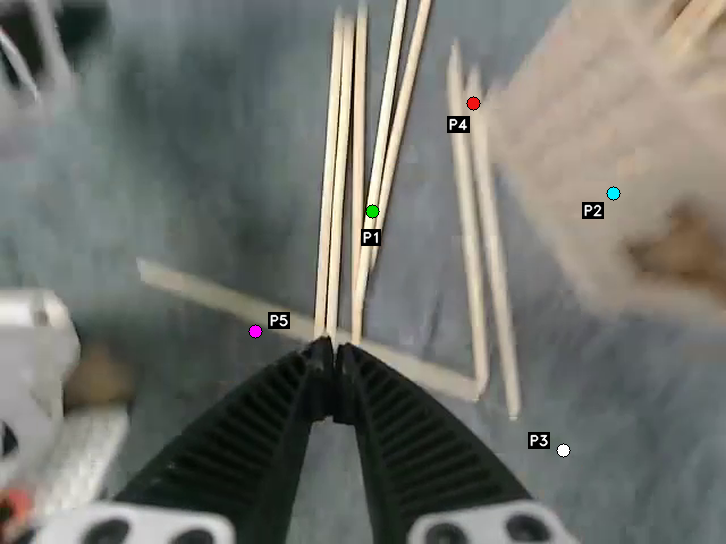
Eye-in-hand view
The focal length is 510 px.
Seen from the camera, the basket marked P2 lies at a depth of twenty-one centimetres.
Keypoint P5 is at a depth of twenty-eight centimetres.
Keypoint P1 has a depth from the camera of twenty-eight centimetres.
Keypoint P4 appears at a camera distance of twenty-nine centimetres.
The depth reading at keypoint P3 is twenty-eight centimetres.
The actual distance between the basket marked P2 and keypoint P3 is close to fifteen centimetres.
